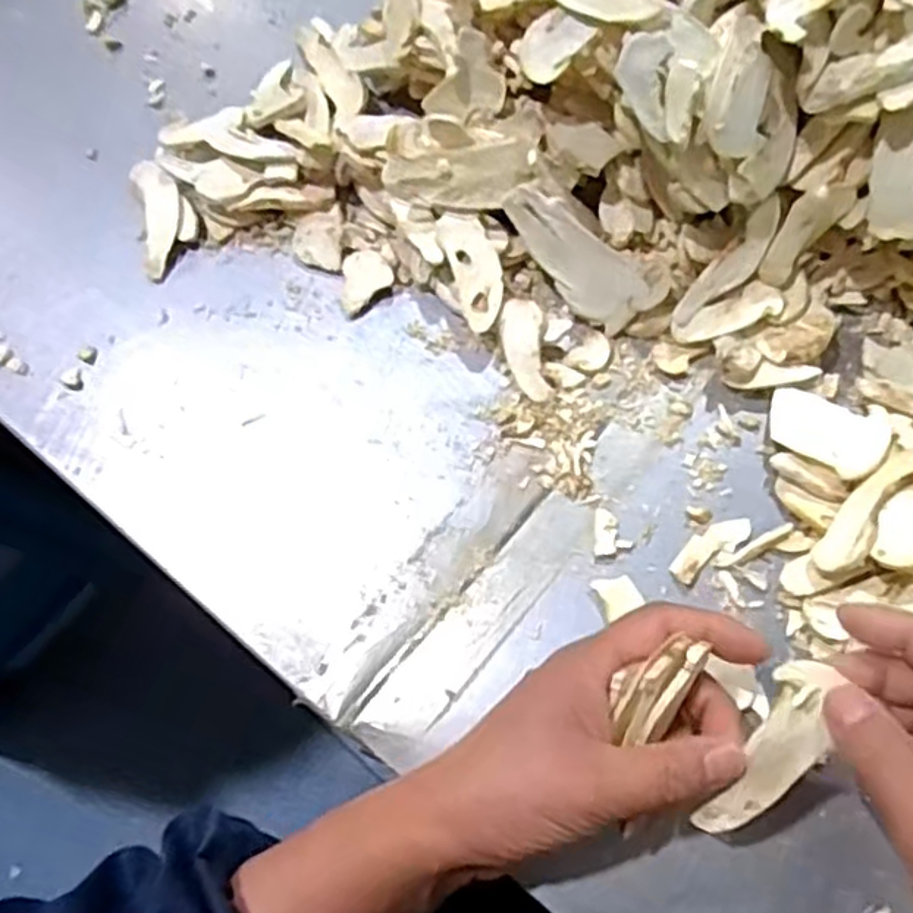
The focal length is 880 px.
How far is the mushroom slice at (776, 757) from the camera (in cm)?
34.5
